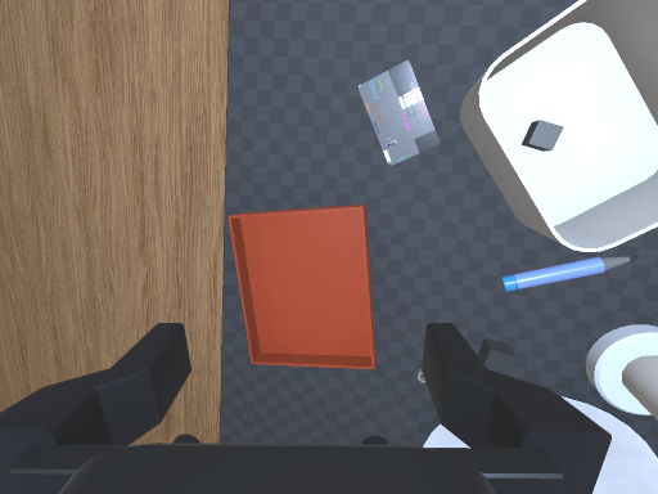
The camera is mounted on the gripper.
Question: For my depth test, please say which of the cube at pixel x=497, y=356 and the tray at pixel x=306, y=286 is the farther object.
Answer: the tray

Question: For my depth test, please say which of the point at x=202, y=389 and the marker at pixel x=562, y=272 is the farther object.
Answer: the point at x=202, y=389

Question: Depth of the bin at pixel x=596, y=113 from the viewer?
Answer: 30.0 centimeters

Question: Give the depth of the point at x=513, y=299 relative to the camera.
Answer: 35.6 centimeters

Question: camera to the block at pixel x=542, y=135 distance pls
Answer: 29.5 centimeters

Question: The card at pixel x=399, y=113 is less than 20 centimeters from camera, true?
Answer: no

